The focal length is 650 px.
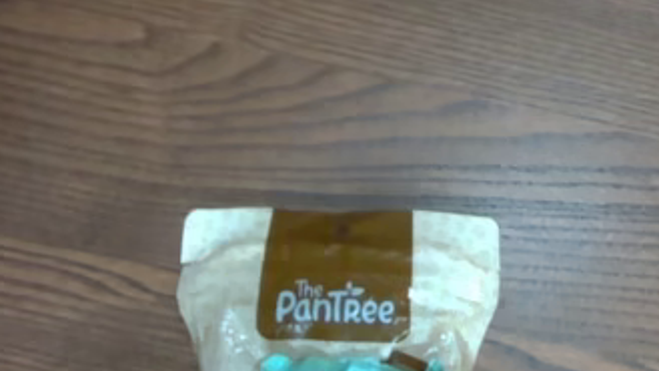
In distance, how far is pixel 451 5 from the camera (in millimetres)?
357

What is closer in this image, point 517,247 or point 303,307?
point 303,307

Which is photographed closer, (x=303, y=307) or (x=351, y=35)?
(x=303, y=307)

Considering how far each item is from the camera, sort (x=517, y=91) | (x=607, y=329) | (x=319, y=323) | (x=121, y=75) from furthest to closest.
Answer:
(x=121, y=75), (x=517, y=91), (x=607, y=329), (x=319, y=323)

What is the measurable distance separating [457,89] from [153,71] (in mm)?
162

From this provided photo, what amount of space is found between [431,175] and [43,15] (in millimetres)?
223

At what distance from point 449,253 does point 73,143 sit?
0.664 feet

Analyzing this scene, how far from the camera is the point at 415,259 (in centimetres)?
30.7

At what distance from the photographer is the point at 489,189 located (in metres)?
0.339

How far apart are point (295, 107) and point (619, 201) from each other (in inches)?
7.16

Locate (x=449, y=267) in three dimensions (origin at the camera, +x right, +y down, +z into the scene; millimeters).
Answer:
(58, 39, 306)

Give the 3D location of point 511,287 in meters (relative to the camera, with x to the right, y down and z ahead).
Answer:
(0.095, 0.054, 0.330)

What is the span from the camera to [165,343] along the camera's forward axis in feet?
1.126

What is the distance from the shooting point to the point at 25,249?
35.8 centimetres

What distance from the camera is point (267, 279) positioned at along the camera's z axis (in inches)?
12.25

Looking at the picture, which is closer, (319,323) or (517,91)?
(319,323)

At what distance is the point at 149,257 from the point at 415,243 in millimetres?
137

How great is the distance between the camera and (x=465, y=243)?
12.36 inches

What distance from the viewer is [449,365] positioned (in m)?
0.293

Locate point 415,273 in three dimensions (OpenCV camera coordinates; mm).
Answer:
(41, 41, 304)

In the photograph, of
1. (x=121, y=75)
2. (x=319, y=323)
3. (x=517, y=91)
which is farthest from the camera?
(x=121, y=75)

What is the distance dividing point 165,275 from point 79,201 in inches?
2.30

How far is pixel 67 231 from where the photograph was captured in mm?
357
